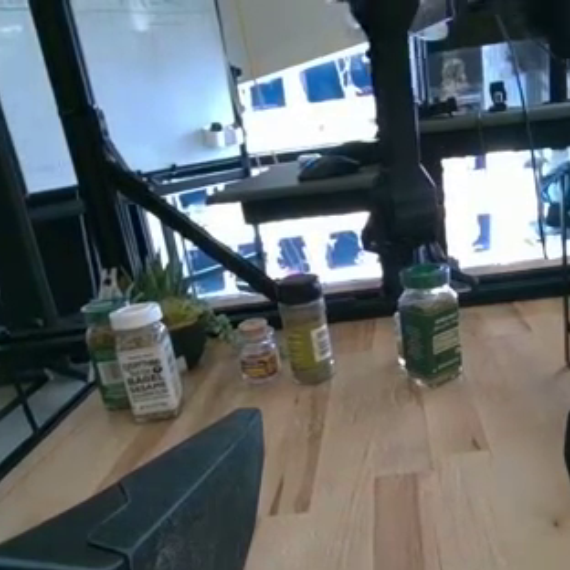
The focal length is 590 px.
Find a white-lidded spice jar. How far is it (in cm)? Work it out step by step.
Position in the image: (145, 355)
Edge pixels: (131, 305), (163, 419)
Size in the image = √((163 − 131)² + (419 − 305)²) = 118 px
Real size ≈ 11.3 cm
Distance from the camera = focal length × real size ÷ size in the image = 590 × 11.3 ÷ 118 = 56.5 cm
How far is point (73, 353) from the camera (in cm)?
77.1
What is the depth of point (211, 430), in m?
0.095
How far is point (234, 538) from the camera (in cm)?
9.0
